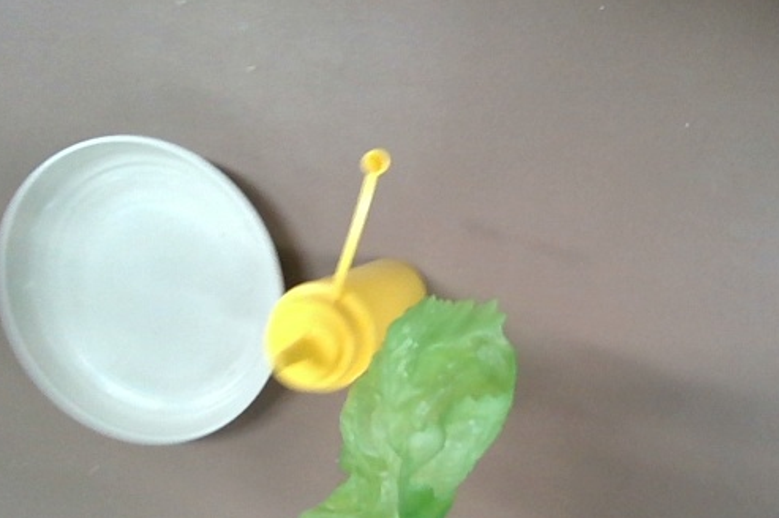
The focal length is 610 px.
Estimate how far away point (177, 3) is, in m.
0.374
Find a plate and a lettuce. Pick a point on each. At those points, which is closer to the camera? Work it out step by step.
Plate: pixel (139, 275), depth ~ 40.7 cm
Lettuce: pixel (424, 412), depth ~ 16.2 cm
Compare the depths: 16.2 < 40.7
Closer: lettuce
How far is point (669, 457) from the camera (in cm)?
39.1
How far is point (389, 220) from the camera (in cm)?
38.3
